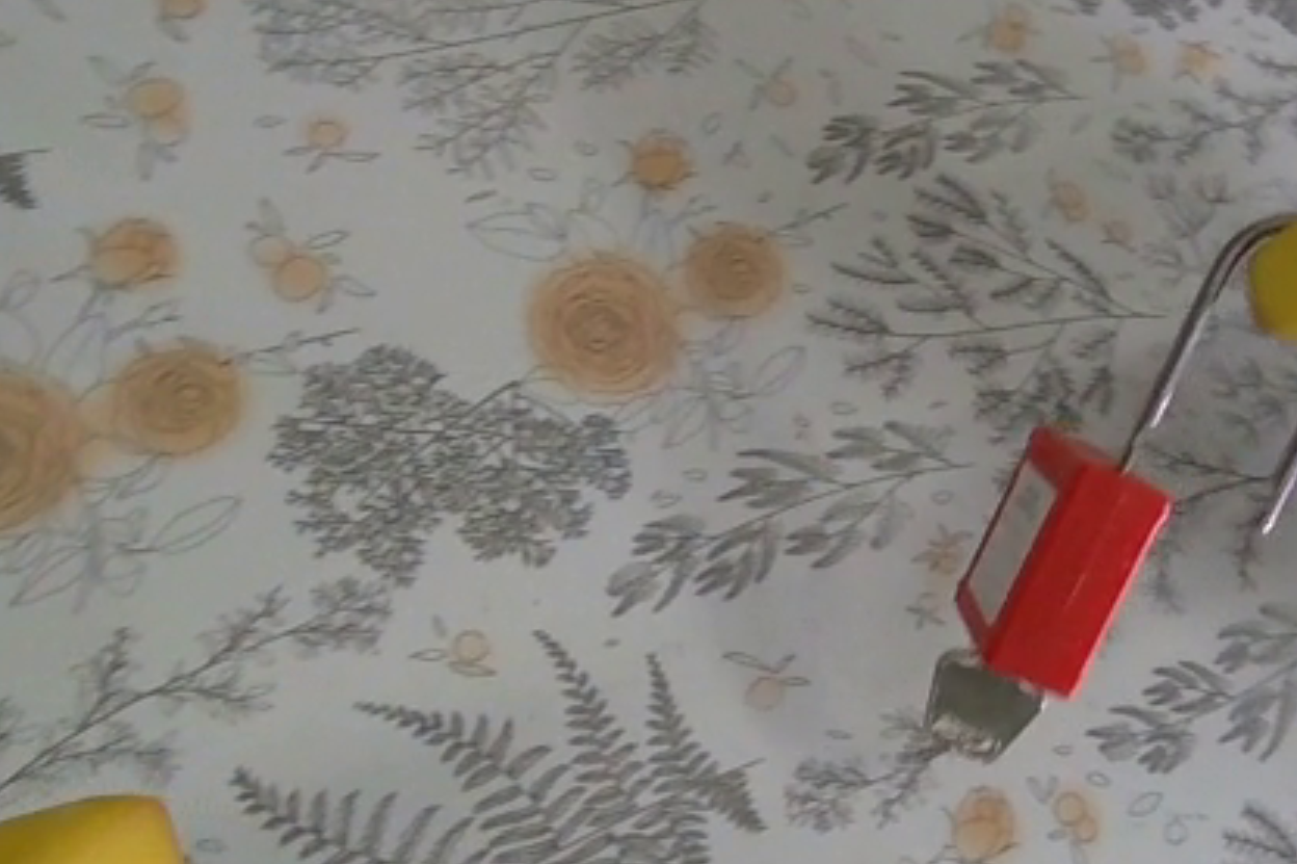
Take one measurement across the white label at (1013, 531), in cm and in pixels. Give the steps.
Physical size ≈ 3.0 cm
Opposite edges: (977, 604), (1042, 475)
Size in pixels = √((1042 - 977)² + (604 - 475)²) = 144 px
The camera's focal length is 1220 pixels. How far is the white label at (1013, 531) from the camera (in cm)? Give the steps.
Distance = focal length · physical size / size in pixels = 1220 · 3.0 / 144 = 25.4 cm
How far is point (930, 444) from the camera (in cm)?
34.2
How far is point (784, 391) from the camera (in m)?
0.334
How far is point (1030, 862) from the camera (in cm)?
30.8
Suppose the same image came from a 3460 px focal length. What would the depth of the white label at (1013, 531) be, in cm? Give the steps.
Distance = focal length · physical size / size in pixels = 3460 · 3.0 / 144 = 72.1 cm
